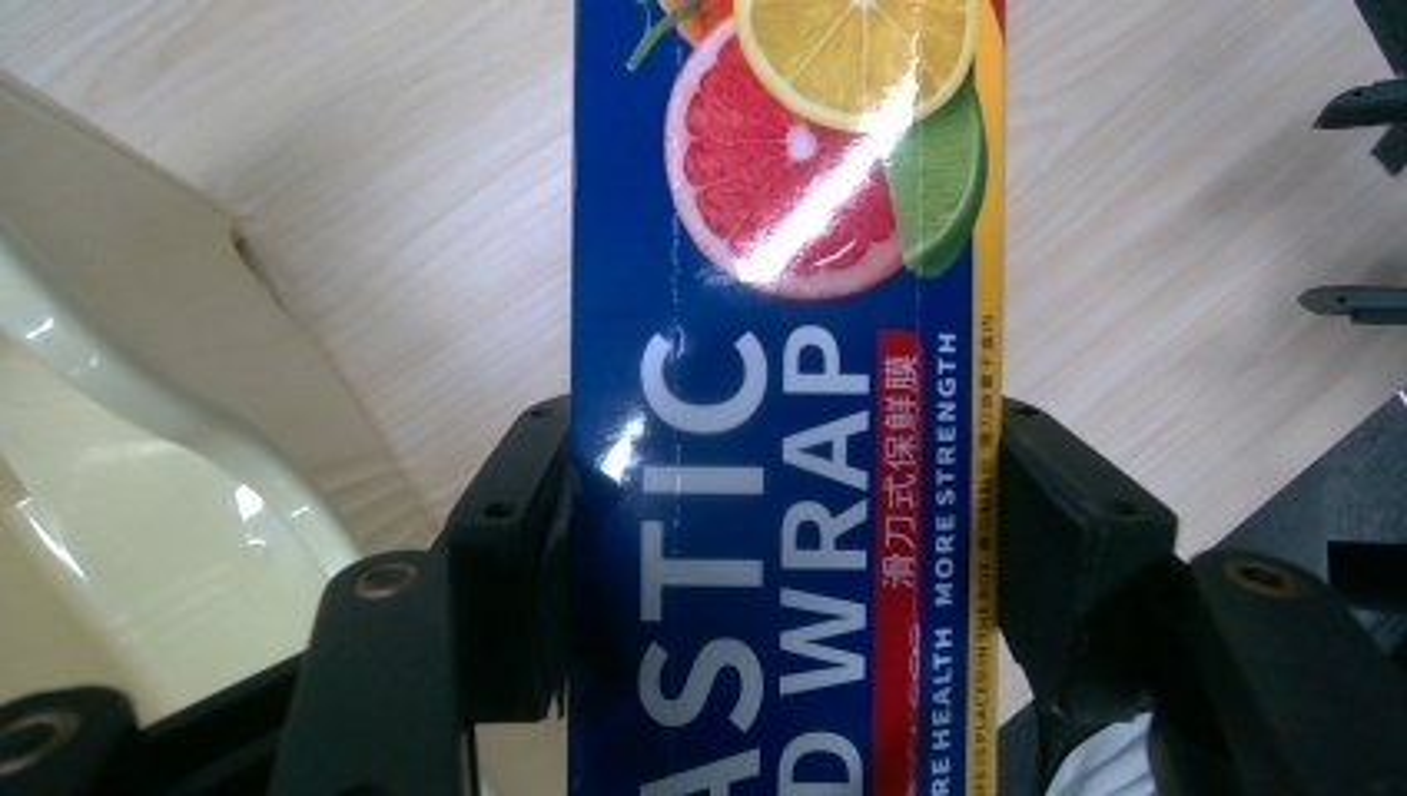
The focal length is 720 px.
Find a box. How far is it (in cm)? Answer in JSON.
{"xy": [788, 207], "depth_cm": 8.6}
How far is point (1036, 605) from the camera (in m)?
0.080
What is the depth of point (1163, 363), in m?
0.383
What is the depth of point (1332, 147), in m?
0.396
